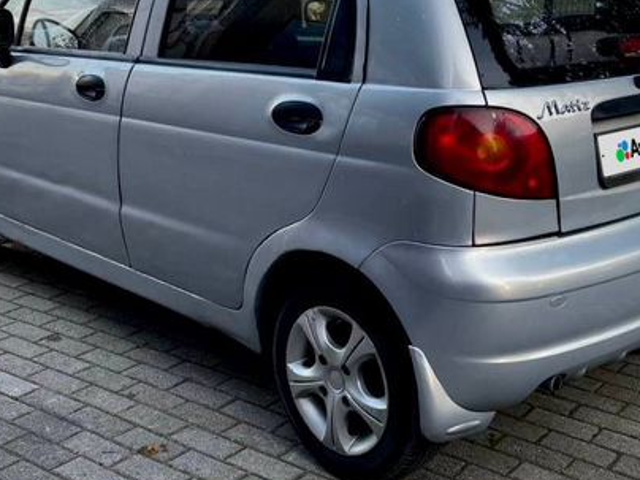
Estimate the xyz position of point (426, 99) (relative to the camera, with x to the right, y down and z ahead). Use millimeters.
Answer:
(298, -393, 2806)

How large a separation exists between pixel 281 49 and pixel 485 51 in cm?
78

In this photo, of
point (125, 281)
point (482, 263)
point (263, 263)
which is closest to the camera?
point (482, 263)

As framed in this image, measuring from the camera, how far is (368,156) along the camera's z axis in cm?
294

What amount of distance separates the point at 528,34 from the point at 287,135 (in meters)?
0.81

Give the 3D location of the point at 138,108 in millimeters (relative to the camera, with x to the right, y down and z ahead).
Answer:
(-673, -489, 3771)

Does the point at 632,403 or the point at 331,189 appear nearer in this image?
the point at 331,189

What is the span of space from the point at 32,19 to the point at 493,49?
2.52 metres

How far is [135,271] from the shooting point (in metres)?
4.00

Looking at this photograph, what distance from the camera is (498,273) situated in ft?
9.06

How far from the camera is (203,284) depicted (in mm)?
3650

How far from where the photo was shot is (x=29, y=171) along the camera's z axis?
449cm

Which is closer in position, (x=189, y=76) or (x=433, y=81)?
(x=433, y=81)

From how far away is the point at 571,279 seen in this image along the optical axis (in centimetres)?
287

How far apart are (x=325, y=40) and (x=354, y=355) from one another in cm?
98

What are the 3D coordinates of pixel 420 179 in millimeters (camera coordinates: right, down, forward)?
(279, -167, 2807)

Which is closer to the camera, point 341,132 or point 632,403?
point 341,132

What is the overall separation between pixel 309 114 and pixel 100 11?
1464mm

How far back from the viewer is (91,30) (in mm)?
4185

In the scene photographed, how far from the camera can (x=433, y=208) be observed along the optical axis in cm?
278

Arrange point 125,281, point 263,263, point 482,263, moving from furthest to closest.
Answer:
point 125,281 → point 263,263 → point 482,263

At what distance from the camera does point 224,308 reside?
11.8 feet

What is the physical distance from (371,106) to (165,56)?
112 centimetres
